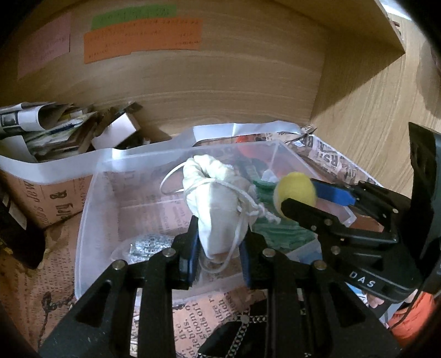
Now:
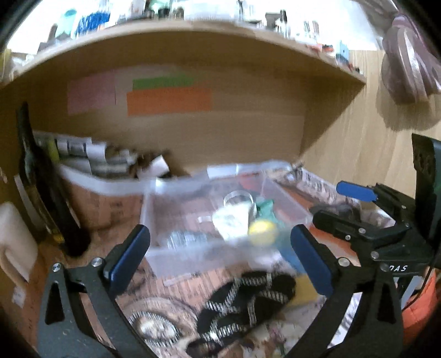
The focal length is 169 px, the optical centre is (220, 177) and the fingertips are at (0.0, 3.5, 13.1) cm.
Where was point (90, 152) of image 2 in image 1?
[22, 122]
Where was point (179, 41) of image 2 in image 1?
out of view
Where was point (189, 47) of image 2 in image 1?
out of view
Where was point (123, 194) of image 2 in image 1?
[63, 179]
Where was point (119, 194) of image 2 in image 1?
[58, 180]
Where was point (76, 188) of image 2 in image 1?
[10, 178]
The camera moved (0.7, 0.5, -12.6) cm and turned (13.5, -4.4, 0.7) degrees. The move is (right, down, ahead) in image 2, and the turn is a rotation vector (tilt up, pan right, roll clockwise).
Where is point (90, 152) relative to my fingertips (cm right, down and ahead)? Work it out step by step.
Match in image 1: (22, 122)
Lens distortion: too large to triangulate
Depth by eye ≈ 23.6 cm
Right of the camera ≈ -23.5 cm
Down from the camera ≈ -4.6 cm
From the fingertips = (right, down, depth) - fingertips = (-23.5, -4.6, 23.6) - (0.0, 3.5, 13.1) = (-23.5, -8.1, 10.5) cm
Between the fingers? no
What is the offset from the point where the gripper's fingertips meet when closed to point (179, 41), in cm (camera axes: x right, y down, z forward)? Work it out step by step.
Match in image 1: out of view, so can't triangulate
Depth by eye ≈ 17.8 cm
Right of the camera ≈ -5.9 cm
Down from the camera ≈ -19.6 cm
From the fingertips = (right, down, depth) - fingertips = (-5.9, -19.6, 17.8) - (0.0, 3.5, 13.1) = (-5.9, -23.1, 4.7) cm
Between the fingers? no
